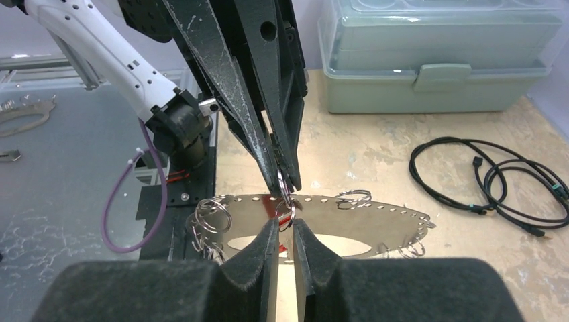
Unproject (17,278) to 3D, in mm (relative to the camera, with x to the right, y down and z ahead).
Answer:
(-407, 170, 430)

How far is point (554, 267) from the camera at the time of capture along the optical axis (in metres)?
0.44

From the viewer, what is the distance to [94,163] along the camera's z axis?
1.823 ft

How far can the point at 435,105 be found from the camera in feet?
1.99

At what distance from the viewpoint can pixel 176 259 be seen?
446mm

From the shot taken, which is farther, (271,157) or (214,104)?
(214,104)

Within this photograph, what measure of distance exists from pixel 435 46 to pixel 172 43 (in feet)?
1.86

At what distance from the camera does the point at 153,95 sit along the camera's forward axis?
1.379ft

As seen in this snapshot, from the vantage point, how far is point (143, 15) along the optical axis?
25.9cm

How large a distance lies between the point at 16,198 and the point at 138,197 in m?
0.22

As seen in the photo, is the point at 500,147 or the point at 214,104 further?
the point at 500,147

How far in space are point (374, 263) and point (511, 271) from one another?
0.54 m

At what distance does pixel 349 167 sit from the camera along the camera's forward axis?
552 mm

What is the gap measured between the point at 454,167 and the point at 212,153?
18.26 inches

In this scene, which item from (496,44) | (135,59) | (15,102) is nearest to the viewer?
(135,59)

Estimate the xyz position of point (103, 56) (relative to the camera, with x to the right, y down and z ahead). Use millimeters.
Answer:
(-253, -148, 392)

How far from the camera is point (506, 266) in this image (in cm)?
43.9

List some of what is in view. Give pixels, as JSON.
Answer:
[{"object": "perforated silver oval keyring", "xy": [376, 213]}]
